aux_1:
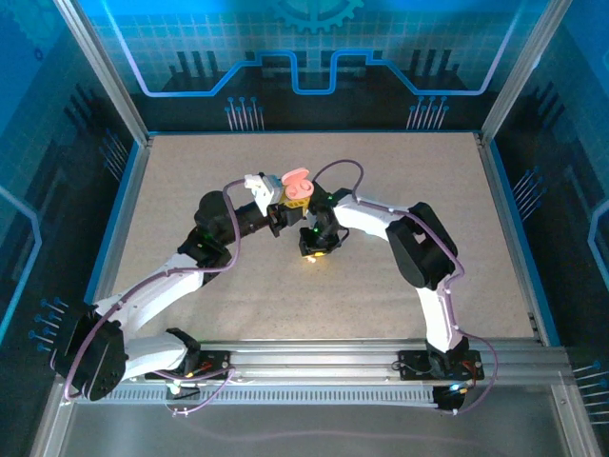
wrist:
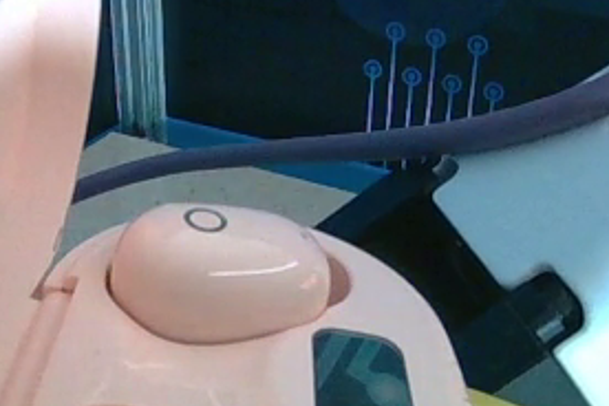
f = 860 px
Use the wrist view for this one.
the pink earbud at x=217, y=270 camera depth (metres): 0.077
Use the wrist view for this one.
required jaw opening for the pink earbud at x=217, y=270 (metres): 0.021
